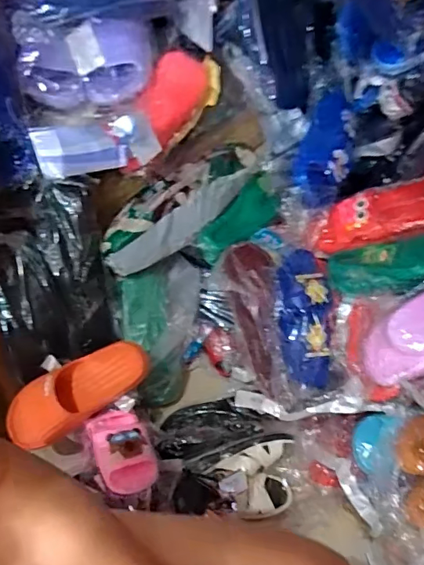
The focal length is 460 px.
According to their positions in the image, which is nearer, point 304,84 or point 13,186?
point 13,186

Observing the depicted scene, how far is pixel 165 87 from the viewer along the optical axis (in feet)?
2.826

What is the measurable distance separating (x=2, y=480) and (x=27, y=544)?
46 millimetres

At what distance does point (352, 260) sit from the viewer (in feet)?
2.663

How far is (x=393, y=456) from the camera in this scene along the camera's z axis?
62.5 centimetres

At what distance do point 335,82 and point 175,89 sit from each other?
1.049 feet

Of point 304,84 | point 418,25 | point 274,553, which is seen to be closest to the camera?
point 274,553

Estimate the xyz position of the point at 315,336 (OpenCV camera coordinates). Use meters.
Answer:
(0.174, 0.096, 0.754)

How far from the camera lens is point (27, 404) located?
696mm

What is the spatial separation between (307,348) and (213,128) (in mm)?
435

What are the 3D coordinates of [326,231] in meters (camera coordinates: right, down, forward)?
(0.207, -0.079, 0.859)

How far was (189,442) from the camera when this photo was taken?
773mm

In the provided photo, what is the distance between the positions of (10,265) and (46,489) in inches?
20.28

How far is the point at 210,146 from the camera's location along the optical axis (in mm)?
924

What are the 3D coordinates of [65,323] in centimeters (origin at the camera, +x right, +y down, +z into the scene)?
(-24.7, 8.1, 80.1)

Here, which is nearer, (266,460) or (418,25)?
(266,460)

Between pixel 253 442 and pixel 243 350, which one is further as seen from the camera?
pixel 243 350

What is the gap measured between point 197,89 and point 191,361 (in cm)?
47.6

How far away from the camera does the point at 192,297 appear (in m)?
0.879

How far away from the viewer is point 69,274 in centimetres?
79.9

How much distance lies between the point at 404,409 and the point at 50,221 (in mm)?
630

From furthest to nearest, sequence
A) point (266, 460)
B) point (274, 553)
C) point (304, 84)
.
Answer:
point (304, 84) > point (266, 460) > point (274, 553)

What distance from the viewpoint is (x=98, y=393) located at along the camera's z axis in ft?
2.423
